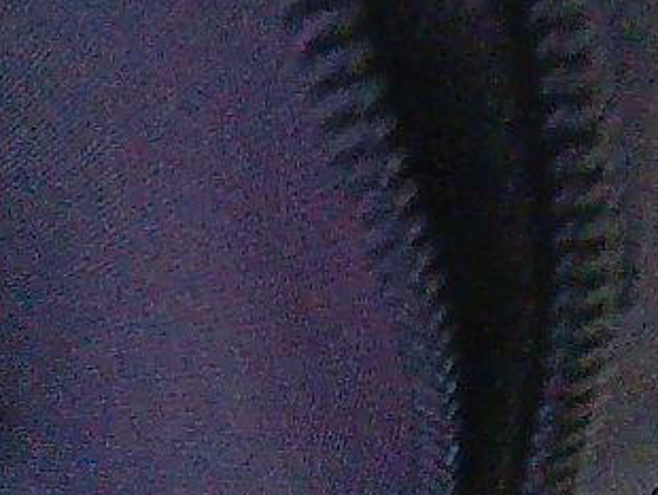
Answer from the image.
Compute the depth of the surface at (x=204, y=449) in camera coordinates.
7.4in

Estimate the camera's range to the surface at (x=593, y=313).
2.2in

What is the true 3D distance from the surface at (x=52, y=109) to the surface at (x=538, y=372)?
5.9in

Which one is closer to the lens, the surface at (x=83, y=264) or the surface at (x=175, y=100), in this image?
the surface at (x=175, y=100)

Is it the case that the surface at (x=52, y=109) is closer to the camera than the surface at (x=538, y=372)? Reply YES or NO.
NO

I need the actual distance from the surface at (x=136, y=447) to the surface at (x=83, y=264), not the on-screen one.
1.8in

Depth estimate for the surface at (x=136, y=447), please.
8.0in

